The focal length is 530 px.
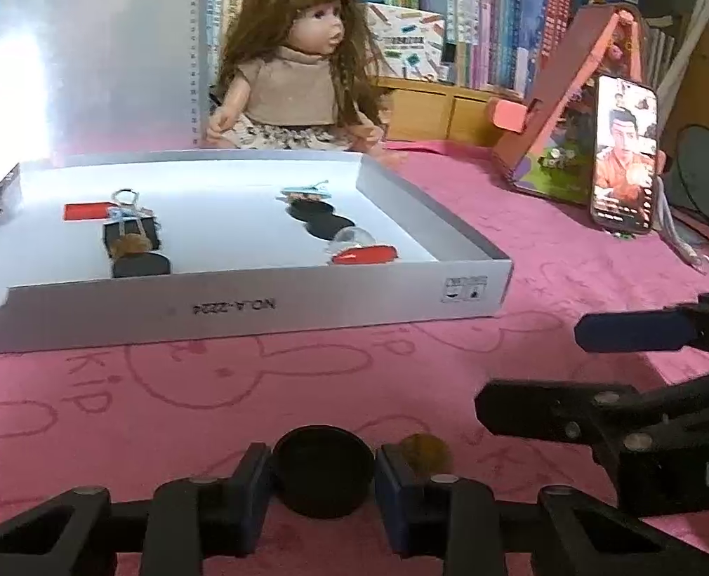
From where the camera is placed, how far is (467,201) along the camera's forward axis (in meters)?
0.502

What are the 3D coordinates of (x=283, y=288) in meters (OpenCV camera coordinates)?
(-0.032, 0.000, 0.236)

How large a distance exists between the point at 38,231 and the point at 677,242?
2.001 ft

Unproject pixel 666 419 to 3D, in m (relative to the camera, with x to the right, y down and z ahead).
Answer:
(0.083, 0.033, 0.117)

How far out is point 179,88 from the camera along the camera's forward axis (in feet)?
1.583

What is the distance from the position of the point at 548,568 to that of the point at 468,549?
19 millimetres

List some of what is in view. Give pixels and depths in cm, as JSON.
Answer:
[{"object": "pink cloth", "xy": [48, 420], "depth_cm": 17.2}, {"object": "black round cap", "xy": [323, 471], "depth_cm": 15.8}]

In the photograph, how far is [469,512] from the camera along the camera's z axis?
85 mm

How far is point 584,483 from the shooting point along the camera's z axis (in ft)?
0.616

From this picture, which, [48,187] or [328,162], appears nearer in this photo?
[48,187]

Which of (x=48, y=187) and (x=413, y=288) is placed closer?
(x=413, y=288)

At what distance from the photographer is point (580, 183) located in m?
0.557

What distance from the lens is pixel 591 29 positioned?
0.504m

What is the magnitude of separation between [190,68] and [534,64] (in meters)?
0.558

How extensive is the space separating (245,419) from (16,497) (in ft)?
0.303

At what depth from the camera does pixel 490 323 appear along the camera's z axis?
29.2 centimetres

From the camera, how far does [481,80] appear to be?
72.0 cm

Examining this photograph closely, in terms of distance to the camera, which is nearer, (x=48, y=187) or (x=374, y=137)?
(x=48, y=187)
